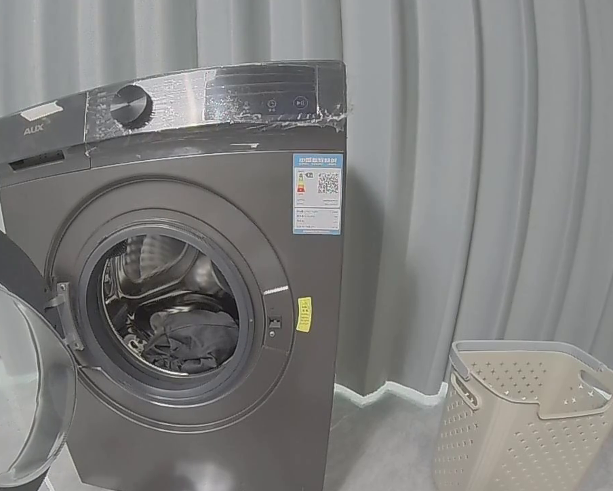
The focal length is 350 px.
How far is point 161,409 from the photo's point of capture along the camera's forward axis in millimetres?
566

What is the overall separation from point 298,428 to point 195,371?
0.225 m

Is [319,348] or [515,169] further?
[515,169]

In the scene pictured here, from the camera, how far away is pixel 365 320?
3.501ft

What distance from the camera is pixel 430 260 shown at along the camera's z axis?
1.082 metres

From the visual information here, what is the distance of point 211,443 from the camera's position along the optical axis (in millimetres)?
571

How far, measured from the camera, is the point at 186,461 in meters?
0.580

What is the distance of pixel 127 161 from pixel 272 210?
228 mm

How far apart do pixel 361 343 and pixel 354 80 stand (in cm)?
77.2

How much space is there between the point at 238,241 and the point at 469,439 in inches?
23.12

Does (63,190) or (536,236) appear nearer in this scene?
(63,190)

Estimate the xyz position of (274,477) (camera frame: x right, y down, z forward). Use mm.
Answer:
(-54, 448, 581)

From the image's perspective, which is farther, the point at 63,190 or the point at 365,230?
the point at 365,230

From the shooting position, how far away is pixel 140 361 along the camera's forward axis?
0.622 m

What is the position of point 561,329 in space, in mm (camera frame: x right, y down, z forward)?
(919, 239, 1107)

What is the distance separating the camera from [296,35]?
931 mm

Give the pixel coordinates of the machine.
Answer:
(189, 291)

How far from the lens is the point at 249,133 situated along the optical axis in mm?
486
